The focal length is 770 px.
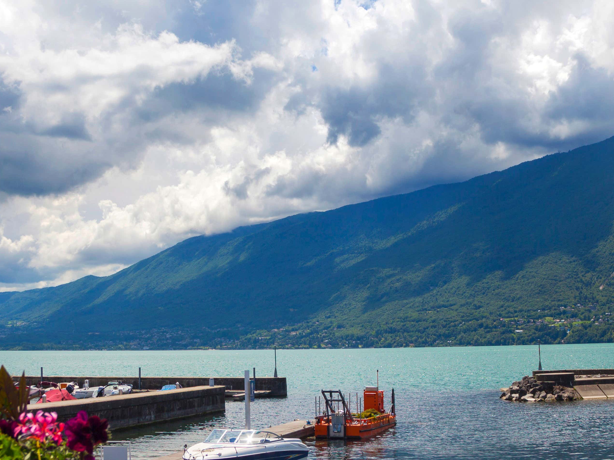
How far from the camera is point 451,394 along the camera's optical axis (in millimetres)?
65322

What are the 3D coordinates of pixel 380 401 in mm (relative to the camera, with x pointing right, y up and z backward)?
(4070, -9505, -42483)

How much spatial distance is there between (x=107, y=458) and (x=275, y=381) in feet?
181

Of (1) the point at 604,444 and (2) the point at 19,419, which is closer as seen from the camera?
(2) the point at 19,419

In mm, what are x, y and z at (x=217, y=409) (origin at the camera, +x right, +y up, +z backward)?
(-5739, -11530, -49285)

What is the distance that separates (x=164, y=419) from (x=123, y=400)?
446 cm

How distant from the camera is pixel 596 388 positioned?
54.7 meters

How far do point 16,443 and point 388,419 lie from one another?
120ft

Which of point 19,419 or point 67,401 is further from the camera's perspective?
point 67,401

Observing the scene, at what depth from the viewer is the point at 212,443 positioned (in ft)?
83.4

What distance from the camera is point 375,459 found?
99.9 ft

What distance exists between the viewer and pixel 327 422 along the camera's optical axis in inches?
1419

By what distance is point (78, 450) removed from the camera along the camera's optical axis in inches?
265

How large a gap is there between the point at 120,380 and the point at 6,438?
6314 cm

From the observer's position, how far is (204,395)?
47810 millimetres

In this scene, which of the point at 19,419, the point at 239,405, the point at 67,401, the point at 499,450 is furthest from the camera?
the point at 239,405

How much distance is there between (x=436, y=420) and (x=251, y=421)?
10.9 m

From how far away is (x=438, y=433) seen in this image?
3898 centimetres

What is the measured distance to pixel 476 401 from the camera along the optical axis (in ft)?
187

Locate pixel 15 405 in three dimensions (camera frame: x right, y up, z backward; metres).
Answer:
(-2.49, -1.50, -6.53)

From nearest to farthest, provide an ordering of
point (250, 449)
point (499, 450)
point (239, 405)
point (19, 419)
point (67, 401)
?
point (19, 419), point (250, 449), point (499, 450), point (67, 401), point (239, 405)

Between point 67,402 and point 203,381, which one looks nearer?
point 67,402

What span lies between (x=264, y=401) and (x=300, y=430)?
29.1 m
